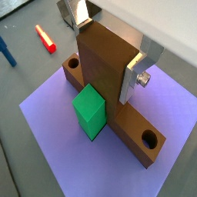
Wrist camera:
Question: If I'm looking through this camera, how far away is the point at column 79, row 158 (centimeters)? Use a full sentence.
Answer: Measured from the camera, the point at column 79, row 158 is 17.7 cm away.

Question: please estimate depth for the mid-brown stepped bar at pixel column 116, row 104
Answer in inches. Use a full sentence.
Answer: From where the picture was taken, the mid-brown stepped bar at pixel column 116, row 104 is about 5.9 in away.

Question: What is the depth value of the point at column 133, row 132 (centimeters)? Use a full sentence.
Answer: The point at column 133, row 132 has a depth from the camera of 16.8 cm.

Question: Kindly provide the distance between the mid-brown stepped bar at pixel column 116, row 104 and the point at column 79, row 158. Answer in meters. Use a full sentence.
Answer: From the mid-brown stepped bar at pixel column 116, row 104 to the point at column 79, row 158 it is 0.084 m.

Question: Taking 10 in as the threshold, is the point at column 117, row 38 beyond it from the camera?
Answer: No.

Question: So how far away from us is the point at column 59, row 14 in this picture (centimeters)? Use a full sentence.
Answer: The camera sees the point at column 59, row 14 at a depth of 42.0 cm.

